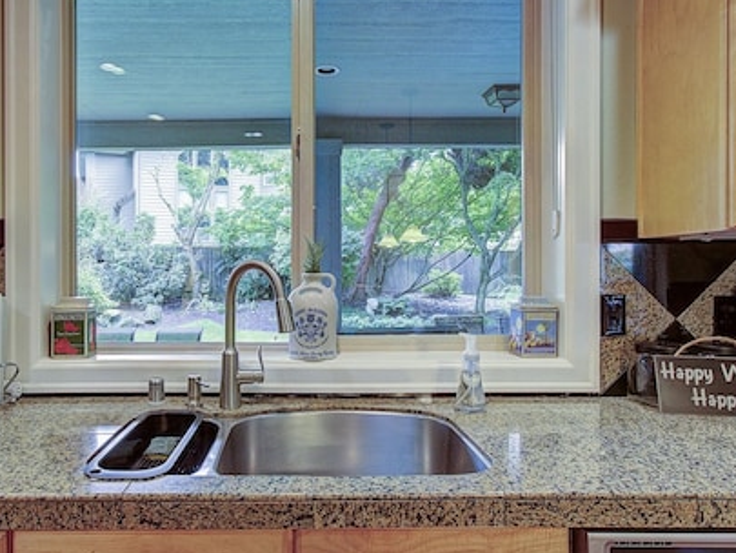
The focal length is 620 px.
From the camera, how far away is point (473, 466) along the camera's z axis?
1.14 m

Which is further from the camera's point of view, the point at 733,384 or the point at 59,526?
the point at 733,384

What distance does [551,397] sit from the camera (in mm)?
1544

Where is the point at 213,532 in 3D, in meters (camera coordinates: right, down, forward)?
(-0.22, 0.37, 0.88)

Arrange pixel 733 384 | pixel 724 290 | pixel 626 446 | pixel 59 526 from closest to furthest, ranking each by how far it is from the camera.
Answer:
1. pixel 59 526
2. pixel 626 446
3. pixel 733 384
4. pixel 724 290

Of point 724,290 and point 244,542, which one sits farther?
point 724,290

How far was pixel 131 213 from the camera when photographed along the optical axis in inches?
68.8

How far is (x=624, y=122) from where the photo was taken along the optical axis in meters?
1.58

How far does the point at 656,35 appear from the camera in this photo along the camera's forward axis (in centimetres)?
149

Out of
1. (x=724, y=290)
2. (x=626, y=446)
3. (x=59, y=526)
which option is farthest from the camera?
(x=724, y=290)

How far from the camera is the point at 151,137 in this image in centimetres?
177

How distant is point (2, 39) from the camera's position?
1531 millimetres

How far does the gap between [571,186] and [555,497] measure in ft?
2.96

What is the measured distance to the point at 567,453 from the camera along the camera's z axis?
1082 mm

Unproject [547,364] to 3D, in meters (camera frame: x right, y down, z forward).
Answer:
(0.45, 0.22, 1.55)

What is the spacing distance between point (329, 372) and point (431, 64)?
3.02 ft

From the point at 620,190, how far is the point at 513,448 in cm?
79

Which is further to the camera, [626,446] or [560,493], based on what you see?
[626,446]

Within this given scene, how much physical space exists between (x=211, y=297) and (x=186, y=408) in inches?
16.8

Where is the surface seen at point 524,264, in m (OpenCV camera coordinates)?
(0.44, -0.03, 1.75)

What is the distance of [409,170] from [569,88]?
0.47 m

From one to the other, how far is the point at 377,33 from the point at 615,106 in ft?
2.23

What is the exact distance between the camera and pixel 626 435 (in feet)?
3.95
